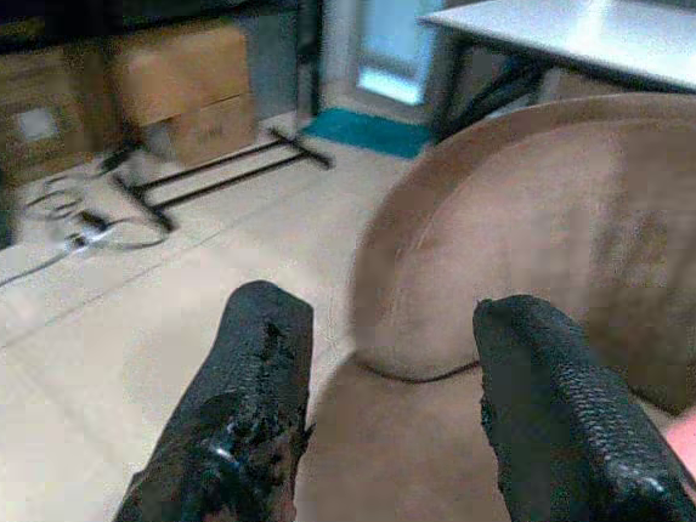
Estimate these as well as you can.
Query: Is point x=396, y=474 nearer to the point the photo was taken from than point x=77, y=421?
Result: yes
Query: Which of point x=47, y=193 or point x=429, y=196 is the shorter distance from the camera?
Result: point x=429, y=196
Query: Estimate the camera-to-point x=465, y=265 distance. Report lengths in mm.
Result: about 577 mm
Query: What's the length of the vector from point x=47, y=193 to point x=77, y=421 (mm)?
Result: about 885 mm
